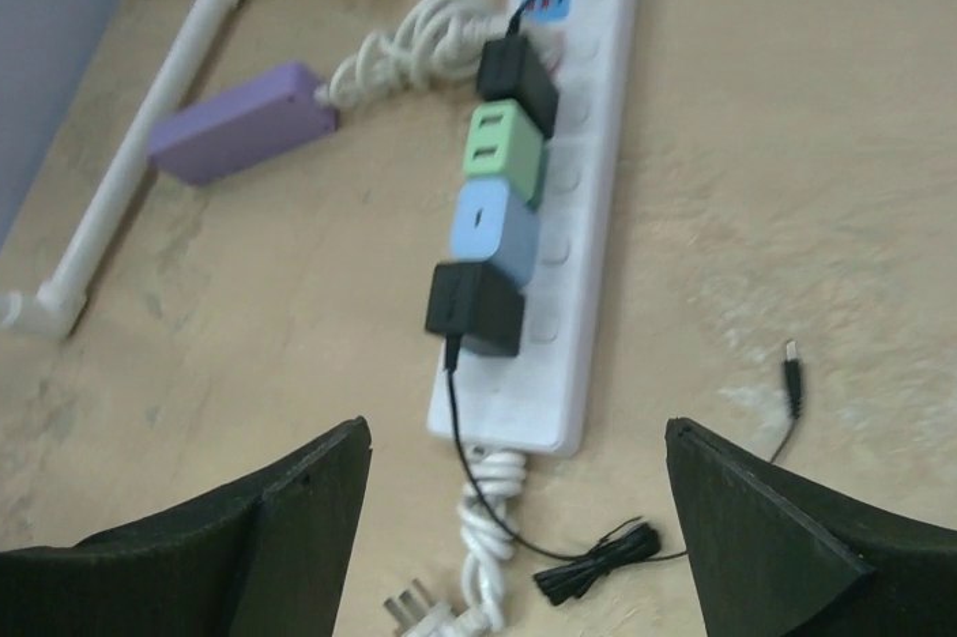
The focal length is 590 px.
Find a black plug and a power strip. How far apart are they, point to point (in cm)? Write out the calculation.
Black plug: pixel (512, 78), depth ~ 29.1 cm
Power strip: pixel (520, 392), depth ~ 29.4 cm
Difference across the image ~ 15.6 cm
Depth difference = 29.4 - 29.1 = 0.3 cm
Distance = sqrt(difference across the image**2 + depth difference**2) = sqrt(15.6**2 + 0.3**2) = 15.6 cm
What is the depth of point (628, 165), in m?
0.343
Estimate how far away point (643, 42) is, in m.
0.364
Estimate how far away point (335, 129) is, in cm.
45.5
